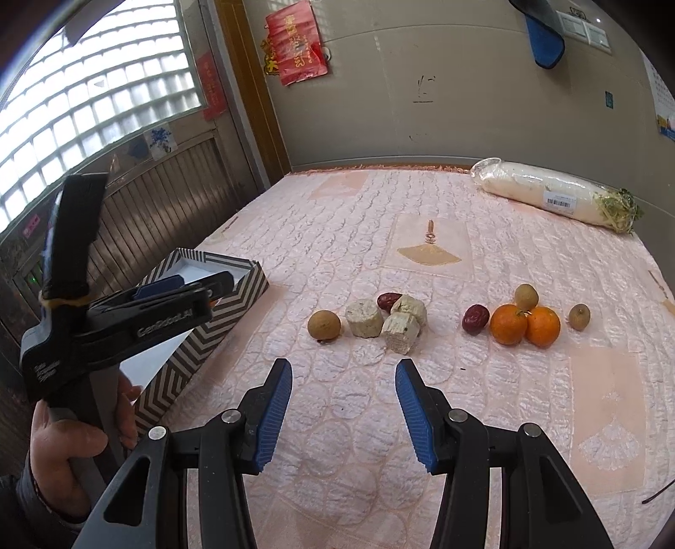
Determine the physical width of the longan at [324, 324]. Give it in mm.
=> ~29 mm
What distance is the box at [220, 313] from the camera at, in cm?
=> ~24.9 cm
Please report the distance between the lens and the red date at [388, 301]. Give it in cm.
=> ~22.8 cm
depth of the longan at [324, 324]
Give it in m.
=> ~0.217 m
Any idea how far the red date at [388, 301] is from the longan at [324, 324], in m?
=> ~0.061 m
